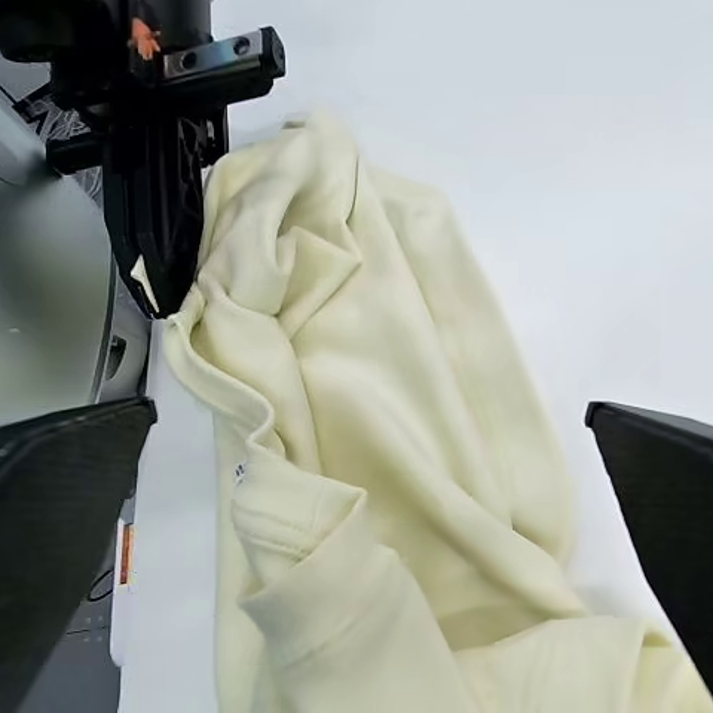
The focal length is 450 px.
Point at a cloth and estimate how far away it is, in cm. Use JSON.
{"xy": [397, 523], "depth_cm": 14.9}
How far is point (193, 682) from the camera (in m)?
0.164
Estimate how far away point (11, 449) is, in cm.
6.3
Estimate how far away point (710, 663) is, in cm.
6.5
